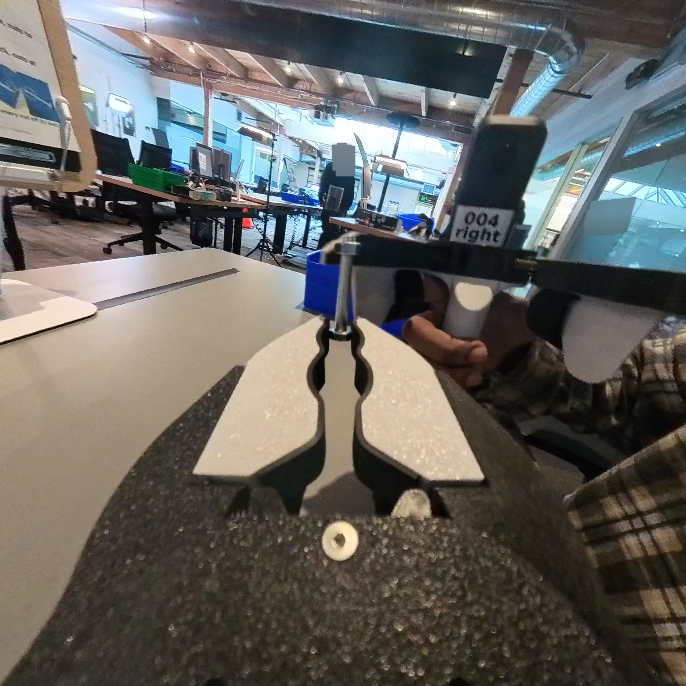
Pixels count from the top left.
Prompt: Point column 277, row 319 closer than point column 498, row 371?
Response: Nope.

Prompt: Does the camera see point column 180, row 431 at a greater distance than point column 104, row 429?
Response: Nope.

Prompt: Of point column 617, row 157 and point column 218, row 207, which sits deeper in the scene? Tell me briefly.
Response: point column 617, row 157

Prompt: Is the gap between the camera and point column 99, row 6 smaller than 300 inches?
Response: Yep.

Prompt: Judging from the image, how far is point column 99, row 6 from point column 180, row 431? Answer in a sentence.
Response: It's about 271.0 inches.

